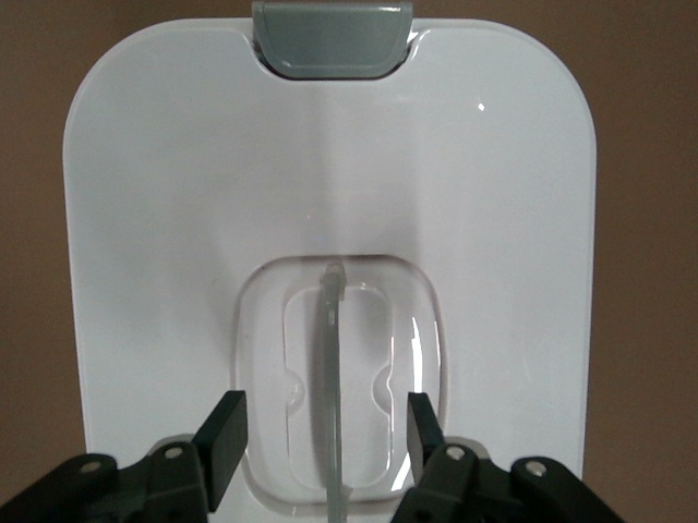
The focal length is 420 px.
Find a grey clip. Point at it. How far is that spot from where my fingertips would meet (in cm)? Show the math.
Where the fingertips would meet: pixel (325, 425), depth ≈ 16.4 cm
Grey clip: pixel (307, 40), depth ≈ 17.1 cm
Ahead = object depth - fingertip depth = 17.1 - 16.4 = 0.7 cm
Right of the fingertips ≈ -0.8 cm
Down from the fingertips ≈ -15.4 cm
Total distance = √(ahead² + right² + down²) = √(0.7² + (-0.8)² + (-15.4)²) = 15.4 cm
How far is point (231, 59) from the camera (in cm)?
17.2
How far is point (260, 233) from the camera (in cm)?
18.1
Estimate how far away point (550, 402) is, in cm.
19.5
